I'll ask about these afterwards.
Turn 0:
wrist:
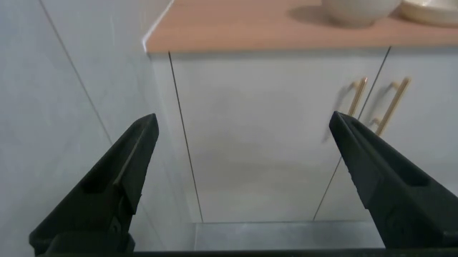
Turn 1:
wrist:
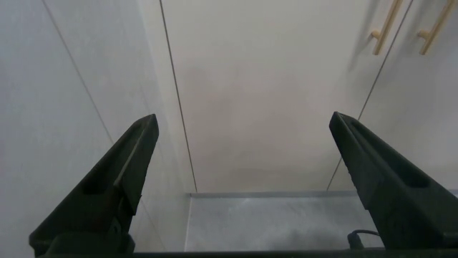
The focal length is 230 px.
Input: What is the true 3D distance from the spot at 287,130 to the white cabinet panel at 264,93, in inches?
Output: around 4.7 inches
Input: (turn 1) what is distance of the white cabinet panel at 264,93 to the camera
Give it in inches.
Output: around 18.0 inches
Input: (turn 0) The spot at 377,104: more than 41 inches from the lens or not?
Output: no
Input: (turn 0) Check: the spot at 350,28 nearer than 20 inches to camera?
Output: yes
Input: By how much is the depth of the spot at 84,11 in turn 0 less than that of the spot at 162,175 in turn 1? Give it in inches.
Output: 9.7 inches
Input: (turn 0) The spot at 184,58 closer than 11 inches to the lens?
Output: no
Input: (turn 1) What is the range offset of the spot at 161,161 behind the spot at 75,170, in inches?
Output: around 10.2 inches
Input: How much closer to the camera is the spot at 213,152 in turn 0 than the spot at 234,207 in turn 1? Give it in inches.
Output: 7.9 inches
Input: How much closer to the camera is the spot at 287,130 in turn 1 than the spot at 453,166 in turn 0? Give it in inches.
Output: 4.8 inches
